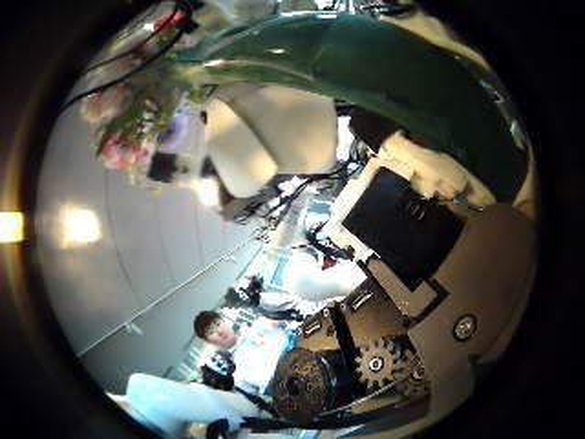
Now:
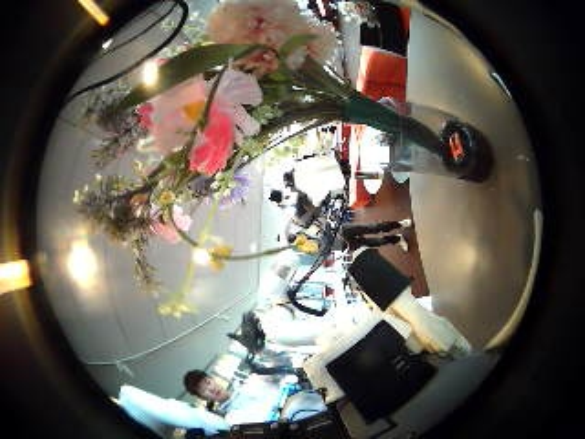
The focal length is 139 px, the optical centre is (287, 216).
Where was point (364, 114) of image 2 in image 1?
moved
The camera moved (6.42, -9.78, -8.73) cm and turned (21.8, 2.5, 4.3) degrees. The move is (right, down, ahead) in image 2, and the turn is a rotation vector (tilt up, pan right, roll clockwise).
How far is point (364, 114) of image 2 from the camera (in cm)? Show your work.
Match in image 1: it moved, so can't triangulate
Depth by eye ≈ 7.1 cm
